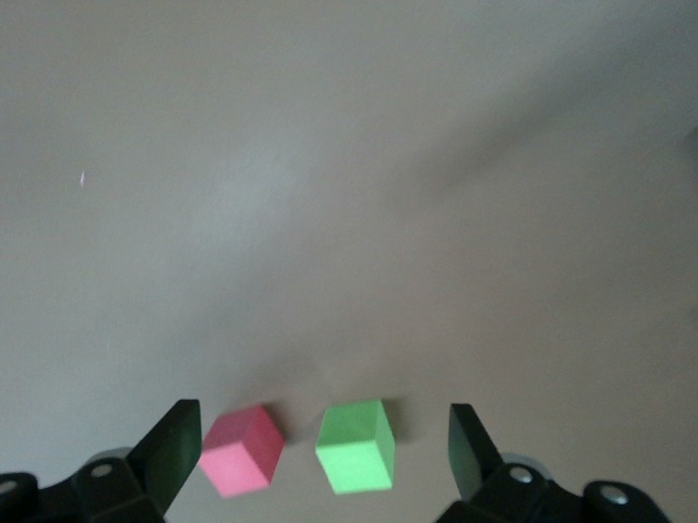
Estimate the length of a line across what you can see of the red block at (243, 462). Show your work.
Physical size ≈ 8.3 cm
Edge pixels: (230, 413), (251, 490)
Apparent size = √((251 - 230)² + (490 - 413)²) = 80 px
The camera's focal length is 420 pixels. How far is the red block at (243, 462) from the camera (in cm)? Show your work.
Depth = focal length × physical size / apparent size = 420 × 8.3 / 80 = 43.6 cm
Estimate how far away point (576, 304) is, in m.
0.379
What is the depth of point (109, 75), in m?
0.360
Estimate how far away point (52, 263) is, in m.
0.434
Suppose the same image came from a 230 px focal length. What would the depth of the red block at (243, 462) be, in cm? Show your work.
Depth = focal length × physical size / apparent size = 230 × 8.3 / 80 = 23.9 cm
